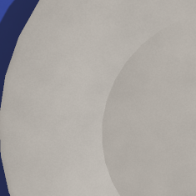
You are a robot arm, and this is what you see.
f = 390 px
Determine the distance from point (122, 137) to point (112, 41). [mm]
55 millimetres
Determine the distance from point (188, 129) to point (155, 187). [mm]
40 millimetres
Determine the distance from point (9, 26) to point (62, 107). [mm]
54 millimetres
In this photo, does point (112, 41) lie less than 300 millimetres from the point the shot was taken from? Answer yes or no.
Yes
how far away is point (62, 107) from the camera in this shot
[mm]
219 millimetres
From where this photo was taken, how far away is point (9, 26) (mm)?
226 millimetres
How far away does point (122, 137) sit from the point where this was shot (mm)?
225 millimetres
